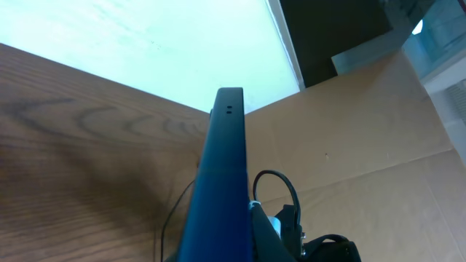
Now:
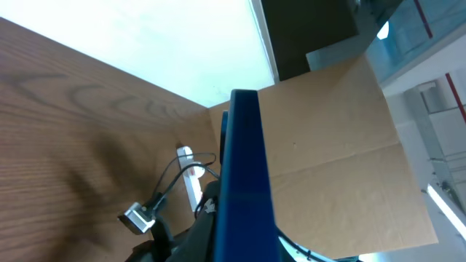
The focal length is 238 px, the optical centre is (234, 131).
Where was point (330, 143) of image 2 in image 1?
[368, 151]
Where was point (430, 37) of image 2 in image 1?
out of view
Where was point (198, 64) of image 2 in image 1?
[215, 76]
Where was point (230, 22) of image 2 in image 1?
[246, 27]
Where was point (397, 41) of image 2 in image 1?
[433, 34]
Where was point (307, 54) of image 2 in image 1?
[333, 58]
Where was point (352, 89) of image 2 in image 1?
[388, 90]
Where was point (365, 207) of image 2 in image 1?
[416, 225]
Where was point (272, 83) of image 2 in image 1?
[297, 90]
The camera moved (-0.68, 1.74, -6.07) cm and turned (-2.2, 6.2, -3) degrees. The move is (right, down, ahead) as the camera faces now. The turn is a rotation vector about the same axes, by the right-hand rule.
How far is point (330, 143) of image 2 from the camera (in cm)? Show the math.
In image 1: (368, 151)
Lens distortion: small
With the camera's turn undone = (368, 151) rotated by (2.2, -6.2, 3) degrees = (335, 147)
Shift in x = 335 - 330 = 5 px, too small to triangulate
Depth ≈ 103.3 cm
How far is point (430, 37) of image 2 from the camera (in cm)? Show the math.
In image 1: out of view, so can't triangulate
Depth ≈ 257.0 cm
